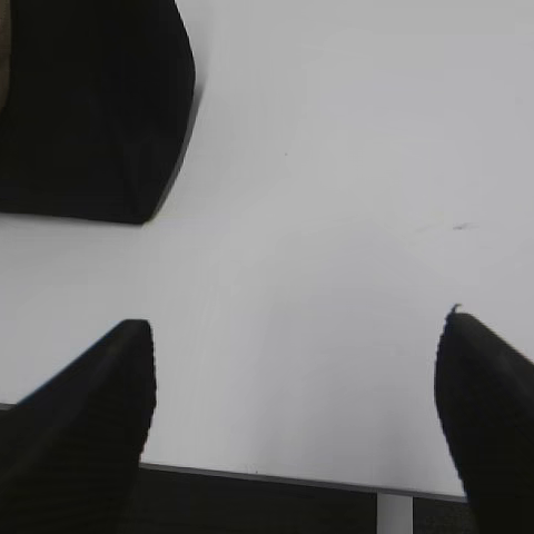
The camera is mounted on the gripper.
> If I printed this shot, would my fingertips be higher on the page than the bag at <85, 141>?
no
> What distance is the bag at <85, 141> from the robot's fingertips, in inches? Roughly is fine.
11
